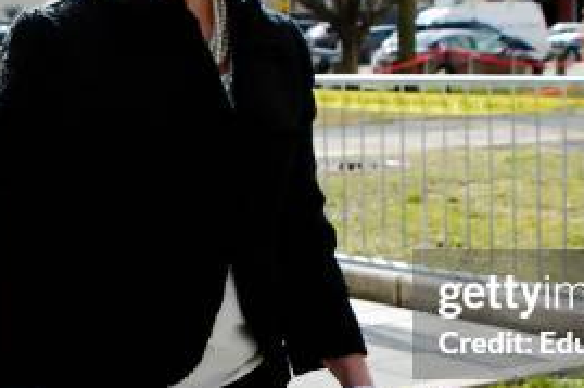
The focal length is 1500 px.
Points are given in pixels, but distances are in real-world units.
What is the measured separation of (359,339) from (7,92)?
782 mm

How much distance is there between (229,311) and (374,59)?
39.3 meters

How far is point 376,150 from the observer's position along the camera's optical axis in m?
9.82

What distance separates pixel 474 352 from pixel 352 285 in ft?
6.01

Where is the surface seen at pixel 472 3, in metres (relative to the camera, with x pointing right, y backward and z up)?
(5.51, -45.59, 5.84)

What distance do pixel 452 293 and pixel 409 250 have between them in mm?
1309

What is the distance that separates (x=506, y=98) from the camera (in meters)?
7.82

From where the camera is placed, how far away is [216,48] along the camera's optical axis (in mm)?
2522

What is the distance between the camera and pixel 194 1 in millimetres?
2534

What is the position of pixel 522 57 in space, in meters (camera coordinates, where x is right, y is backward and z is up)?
(6.23, -40.44, 3.71)

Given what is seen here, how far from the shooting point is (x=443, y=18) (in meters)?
49.3

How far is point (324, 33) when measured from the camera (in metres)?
47.4

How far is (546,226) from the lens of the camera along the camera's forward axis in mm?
10575

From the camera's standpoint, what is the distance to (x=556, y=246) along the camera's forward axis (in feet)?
31.4

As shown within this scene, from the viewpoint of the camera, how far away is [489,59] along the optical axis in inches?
1511

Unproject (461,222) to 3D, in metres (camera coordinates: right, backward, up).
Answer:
(1.14, -10.04, -0.19)

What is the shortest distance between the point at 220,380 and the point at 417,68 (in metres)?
33.5
